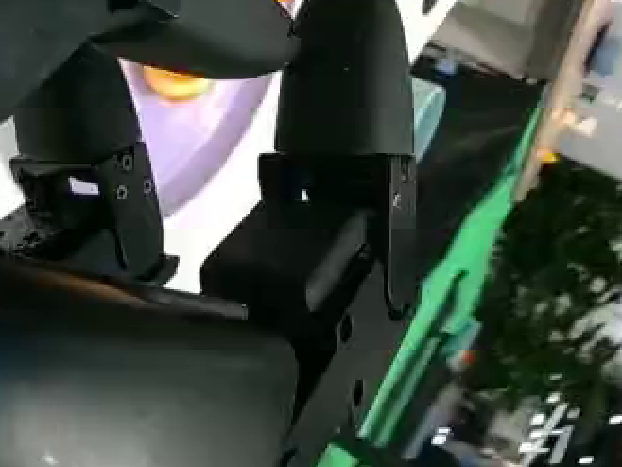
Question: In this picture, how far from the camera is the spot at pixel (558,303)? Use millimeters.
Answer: 3998 mm.

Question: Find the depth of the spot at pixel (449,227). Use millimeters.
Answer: 1065 mm.

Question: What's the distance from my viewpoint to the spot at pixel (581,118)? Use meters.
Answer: 2.478 m.

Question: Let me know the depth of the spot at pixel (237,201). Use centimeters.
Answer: 57.5 cm.

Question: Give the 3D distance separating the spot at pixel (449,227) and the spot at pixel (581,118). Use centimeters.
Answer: 163.0 cm.

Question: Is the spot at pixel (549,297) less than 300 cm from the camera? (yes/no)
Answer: No.

